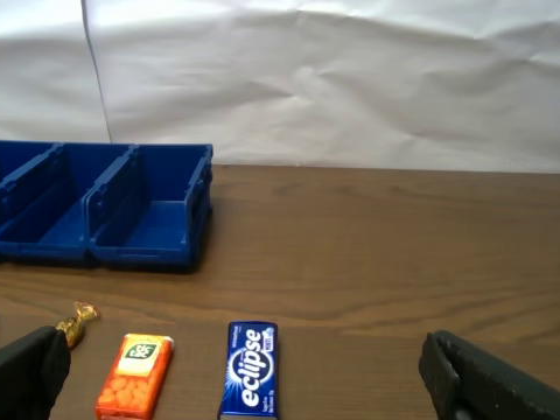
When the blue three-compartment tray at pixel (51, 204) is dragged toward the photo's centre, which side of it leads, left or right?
Right.
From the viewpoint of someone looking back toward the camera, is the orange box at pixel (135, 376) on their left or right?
Right.
